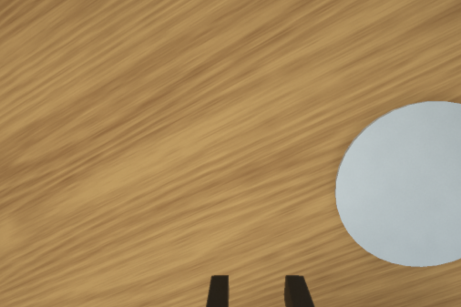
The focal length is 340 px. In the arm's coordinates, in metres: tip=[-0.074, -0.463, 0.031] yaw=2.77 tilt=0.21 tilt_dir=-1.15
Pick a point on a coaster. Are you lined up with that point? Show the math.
Coaster: at (418, 184)
Where the gripper would land: (269, 209)
Gap right in the picture ≈ 0.080 m
Gap up in the picture ≈ 0.020 m
Picture right, in the arm's axes = (cos(yaw), sin(yaw)) = (cos(2.77), sin(2.77)) = (-0.932, 0.363)
Picture up, in the arm's axes = (-sin(yaw), cos(yaw)) = (-0.363, -0.932)
Move = gap right · picture right + gap up · picture up = 0.080 · (-0.932, 0.363) + 0.020 · (-0.363, -0.932) = (-0.082, 0.010) m
Target = tip + move = (-0.074, -0.463) + (-0.082, 0.010) = (-0.156, -0.453) m
Length of the move = √((-0.082)² + 0.010²) = 0.083 m
Lined up (within 0.02 m)? 0.083 ≥ 0.02, so no
